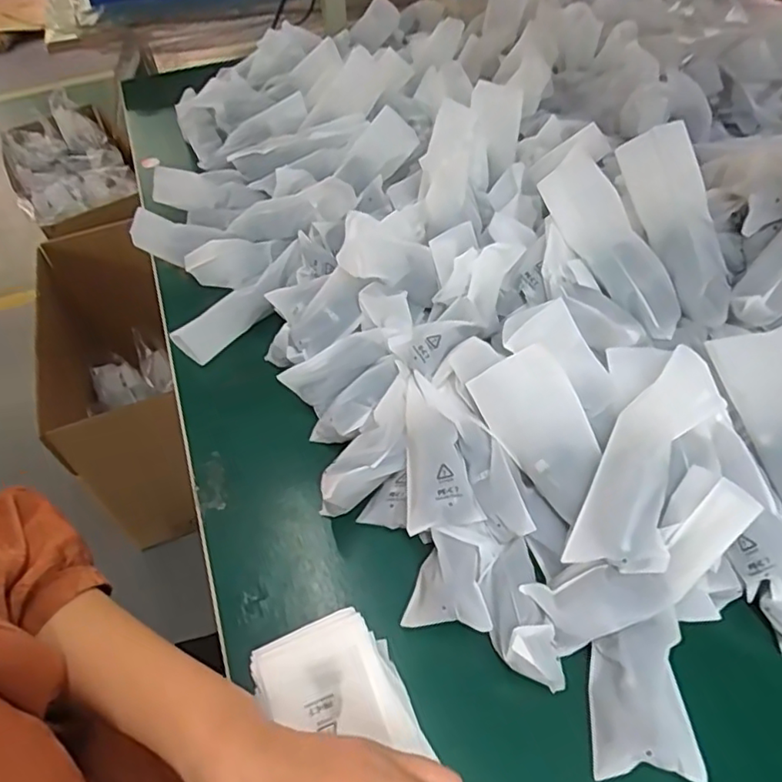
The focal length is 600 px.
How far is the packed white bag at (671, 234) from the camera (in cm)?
45.3
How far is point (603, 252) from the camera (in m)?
0.443
